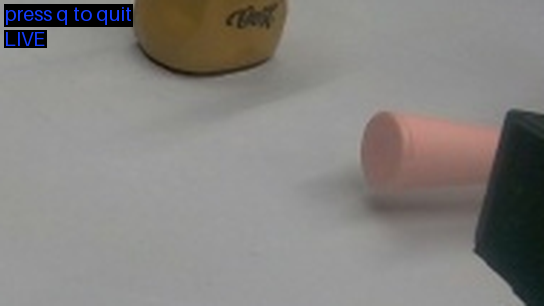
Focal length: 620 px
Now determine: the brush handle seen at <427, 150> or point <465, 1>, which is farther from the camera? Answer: Point <465, 1>
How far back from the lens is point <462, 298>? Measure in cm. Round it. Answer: ~23 centimetres
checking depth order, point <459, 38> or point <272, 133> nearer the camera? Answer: Point <272, 133>
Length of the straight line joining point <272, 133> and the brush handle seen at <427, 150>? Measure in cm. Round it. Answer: ~8 centimetres
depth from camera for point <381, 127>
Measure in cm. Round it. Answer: ~25 centimetres
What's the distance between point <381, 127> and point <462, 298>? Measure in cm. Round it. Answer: ~7 centimetres
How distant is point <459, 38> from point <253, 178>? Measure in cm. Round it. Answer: ~24 centimetres
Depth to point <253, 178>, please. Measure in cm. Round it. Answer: ~26 centimetres
